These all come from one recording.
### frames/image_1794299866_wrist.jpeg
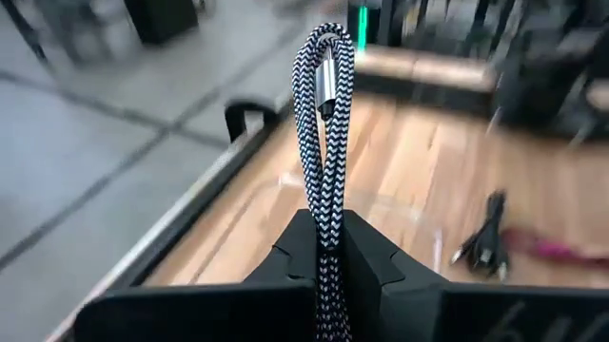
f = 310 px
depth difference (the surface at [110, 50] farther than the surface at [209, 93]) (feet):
2.3
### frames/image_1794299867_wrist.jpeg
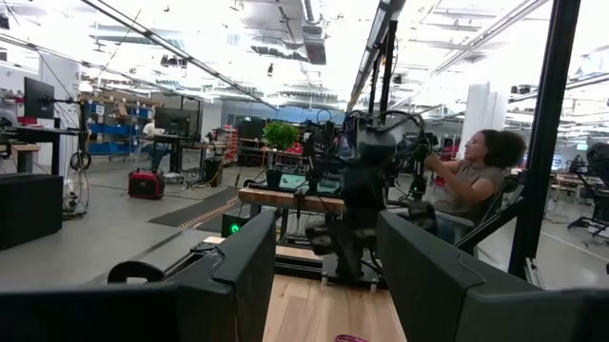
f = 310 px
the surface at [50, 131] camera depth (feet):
11.0
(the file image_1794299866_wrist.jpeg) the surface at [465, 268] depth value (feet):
1.0
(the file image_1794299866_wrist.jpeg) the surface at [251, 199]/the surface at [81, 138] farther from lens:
surface at [81, 138]
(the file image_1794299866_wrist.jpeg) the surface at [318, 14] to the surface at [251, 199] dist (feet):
10.7
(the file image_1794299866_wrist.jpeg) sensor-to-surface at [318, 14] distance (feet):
10.4
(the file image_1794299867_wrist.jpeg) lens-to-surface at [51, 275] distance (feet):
7.0
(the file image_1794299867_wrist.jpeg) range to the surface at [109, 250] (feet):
8.6
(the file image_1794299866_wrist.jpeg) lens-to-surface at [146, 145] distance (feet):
6.2
